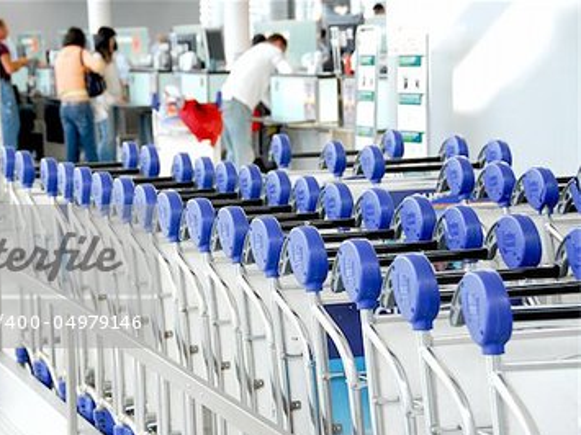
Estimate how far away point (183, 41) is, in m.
16.641
